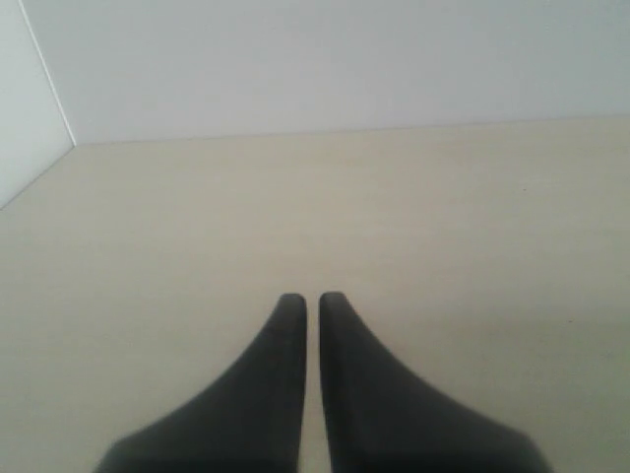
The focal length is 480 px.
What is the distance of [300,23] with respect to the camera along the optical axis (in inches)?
24.16

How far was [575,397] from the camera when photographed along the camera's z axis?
302 millimetres

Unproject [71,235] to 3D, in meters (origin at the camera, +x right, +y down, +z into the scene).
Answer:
(-0.257, 0.022, 0.520)

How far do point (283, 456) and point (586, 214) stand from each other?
49.2 cm

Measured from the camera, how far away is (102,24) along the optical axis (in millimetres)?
640

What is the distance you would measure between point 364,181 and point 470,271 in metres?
0.189

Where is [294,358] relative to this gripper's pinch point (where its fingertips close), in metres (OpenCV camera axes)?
(-0.005, -0.007, -0.036)

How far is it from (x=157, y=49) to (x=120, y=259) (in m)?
0.320

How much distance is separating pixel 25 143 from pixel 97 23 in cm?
18.8

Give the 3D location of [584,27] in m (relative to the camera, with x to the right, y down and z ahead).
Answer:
(0.323, -0.223, 0.583)

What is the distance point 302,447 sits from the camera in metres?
0.294

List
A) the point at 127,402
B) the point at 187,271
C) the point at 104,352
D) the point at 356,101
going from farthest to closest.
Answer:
the point at 356,101, the point at 187,271, the point at 104,352, the point at 127,402

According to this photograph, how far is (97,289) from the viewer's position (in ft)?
1.432

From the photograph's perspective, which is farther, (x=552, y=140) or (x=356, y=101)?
(x=356, y=101)

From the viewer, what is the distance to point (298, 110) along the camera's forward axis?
684 millimetres

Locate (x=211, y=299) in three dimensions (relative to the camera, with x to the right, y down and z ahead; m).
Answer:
(-0.086, 0.071, 0.411)

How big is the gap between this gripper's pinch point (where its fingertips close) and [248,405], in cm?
5.4

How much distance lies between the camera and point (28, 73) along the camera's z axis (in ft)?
2.153

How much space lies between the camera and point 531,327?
0.352 m

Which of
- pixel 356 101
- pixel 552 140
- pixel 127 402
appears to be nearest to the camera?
pixel 127 402

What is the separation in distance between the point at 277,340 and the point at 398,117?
0.620m

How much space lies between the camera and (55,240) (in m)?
0.513

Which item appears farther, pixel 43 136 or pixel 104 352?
pixel 43 136

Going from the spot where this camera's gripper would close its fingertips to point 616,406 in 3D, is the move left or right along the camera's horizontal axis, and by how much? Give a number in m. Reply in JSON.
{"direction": "right", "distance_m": 0.181}

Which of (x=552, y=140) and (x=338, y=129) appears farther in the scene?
(x=338, y=129)

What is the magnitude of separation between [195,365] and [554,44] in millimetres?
553

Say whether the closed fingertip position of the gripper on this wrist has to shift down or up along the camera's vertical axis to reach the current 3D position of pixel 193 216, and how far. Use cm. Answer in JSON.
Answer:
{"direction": "up", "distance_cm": 3.0}
